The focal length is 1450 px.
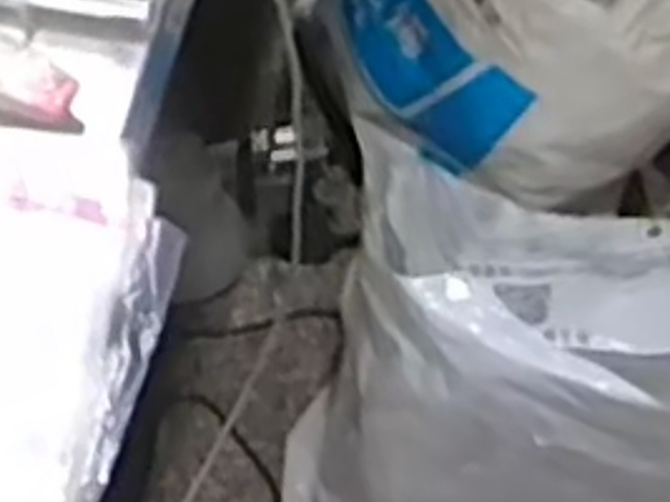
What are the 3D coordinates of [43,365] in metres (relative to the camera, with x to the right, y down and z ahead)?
(-0.112, 0.044, 0.552)

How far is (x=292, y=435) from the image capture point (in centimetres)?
131.7

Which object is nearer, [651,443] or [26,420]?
[26,420]

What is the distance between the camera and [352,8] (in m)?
1.320

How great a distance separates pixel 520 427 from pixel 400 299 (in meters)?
0.113

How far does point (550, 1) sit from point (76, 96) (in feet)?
1.903

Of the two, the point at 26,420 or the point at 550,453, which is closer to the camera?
the point at 26,420

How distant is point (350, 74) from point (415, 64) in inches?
3.76

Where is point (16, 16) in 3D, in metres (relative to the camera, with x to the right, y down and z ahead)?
(-0.145, -0.107, 0.653)

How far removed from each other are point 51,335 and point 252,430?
778 mm

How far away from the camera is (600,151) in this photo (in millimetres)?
1257

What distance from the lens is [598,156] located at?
1.263 m

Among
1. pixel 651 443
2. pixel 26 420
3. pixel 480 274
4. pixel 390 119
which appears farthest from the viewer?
pixel 390 119

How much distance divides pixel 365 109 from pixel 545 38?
224 millimetres

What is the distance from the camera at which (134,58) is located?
25.65 inches

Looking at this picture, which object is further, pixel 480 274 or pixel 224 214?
pixel 224 214

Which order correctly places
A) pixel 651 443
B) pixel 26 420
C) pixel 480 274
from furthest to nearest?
pixel 480 274 → pixel 651 443 → pixel 26 420

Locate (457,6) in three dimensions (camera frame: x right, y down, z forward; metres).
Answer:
(0.100, -0.200, 1.203)

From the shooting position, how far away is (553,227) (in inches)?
48.29

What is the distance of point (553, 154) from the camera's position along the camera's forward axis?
125.3 cm

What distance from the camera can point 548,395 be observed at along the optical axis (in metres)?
0.883

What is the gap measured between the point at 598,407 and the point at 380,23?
520 millimetres

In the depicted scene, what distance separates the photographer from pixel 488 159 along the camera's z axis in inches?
50.51
